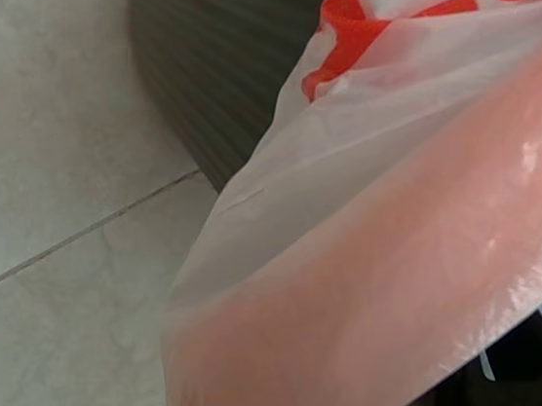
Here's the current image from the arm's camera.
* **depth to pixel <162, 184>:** 393 mm.
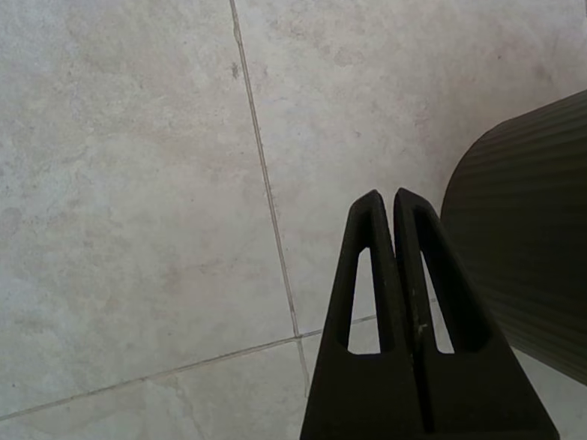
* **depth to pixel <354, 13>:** 366 mm.
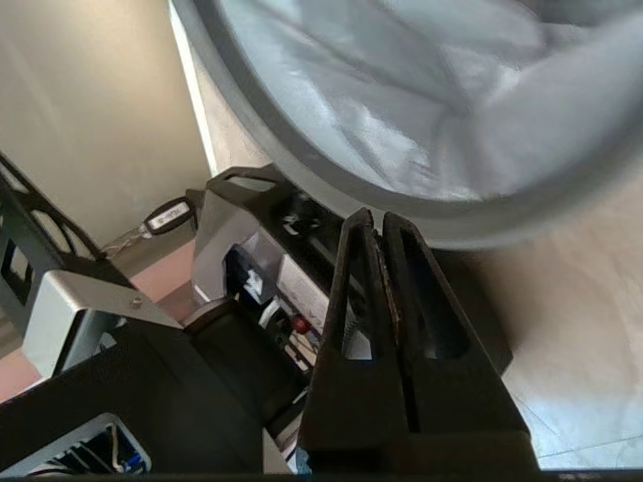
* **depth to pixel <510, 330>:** 615 mm.
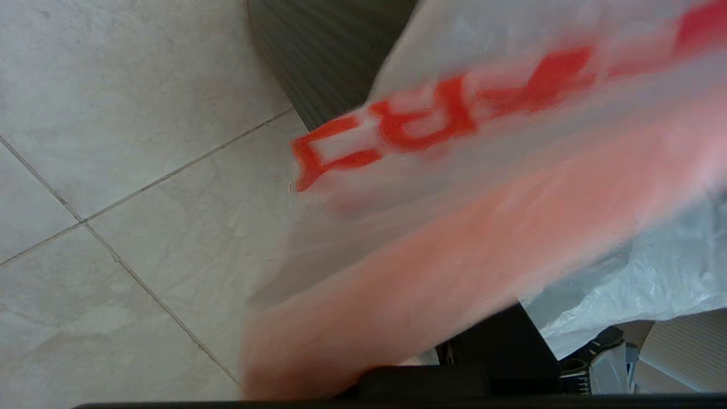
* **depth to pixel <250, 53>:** 342 mm.
